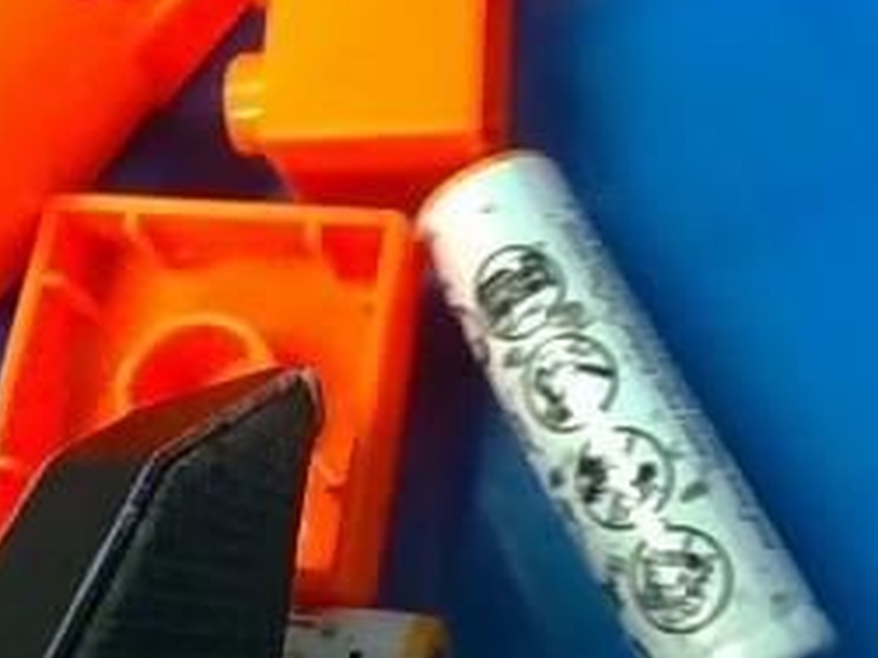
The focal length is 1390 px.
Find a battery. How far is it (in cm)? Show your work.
Position in the image: (624, 432)
Endpoints: (536, 472), (688, 385)
Size in the image = √((688 − 536)² + (472 − 385)²) = 175 px
Actual size ≈ 1.5 cm
Depth = focal length × actual size / size in the image = 1390 × 1.5 / 175 = 11.9 cm
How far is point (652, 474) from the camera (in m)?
0.11
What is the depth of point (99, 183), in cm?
13.7
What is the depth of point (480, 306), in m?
0.12
